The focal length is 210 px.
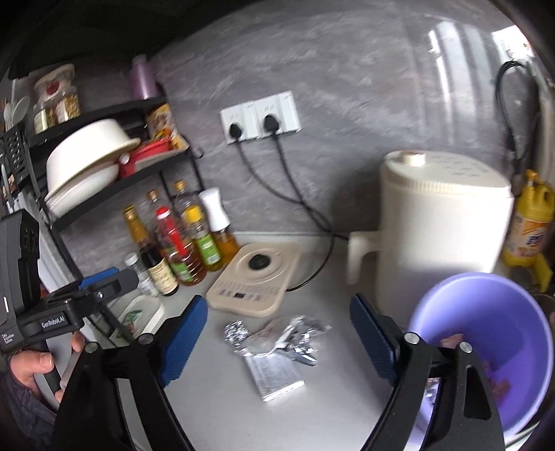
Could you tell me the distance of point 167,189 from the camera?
0.603 meters

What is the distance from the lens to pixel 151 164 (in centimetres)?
38.2

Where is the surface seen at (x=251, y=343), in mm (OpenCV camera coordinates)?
(-42, 172, 315)

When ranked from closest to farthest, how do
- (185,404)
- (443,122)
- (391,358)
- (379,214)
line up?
(391,358) < (185,404) < (443,122) < (379,214)

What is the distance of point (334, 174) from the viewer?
433mm

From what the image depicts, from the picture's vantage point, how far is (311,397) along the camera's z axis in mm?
246

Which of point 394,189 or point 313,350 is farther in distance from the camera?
point 313,350

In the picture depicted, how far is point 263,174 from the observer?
49.1 cm

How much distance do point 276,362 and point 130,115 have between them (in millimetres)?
652

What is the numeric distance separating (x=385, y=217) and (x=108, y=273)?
0.380 meters

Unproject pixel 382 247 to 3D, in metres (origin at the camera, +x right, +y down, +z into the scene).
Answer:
(0.160, 0.015, 0.299)

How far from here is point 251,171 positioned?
496 millimetres

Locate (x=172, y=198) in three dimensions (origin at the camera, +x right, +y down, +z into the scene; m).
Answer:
(-0.334, -0.125, 0.611)

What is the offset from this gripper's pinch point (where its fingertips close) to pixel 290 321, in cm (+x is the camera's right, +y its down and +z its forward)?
(1.9, 9.8, 19.5)

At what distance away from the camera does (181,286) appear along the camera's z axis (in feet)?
1.757

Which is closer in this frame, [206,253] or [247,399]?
[247,399]

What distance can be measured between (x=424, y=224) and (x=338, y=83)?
1.018ft

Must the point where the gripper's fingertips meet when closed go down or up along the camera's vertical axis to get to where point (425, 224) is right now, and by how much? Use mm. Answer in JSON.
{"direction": "up", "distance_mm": 51}

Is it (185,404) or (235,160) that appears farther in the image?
(235,160)

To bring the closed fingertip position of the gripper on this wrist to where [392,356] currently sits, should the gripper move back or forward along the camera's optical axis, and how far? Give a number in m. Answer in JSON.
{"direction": "back", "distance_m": 0.066}

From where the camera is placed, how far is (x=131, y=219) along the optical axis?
410 mm

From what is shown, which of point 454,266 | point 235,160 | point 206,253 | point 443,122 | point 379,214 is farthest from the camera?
point 206,253

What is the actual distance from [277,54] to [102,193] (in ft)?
1.420

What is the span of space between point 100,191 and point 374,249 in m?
0.496

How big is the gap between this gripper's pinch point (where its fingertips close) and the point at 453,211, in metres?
0.205

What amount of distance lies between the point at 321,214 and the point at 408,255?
279 millimetres

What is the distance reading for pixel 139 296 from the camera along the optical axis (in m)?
0.496
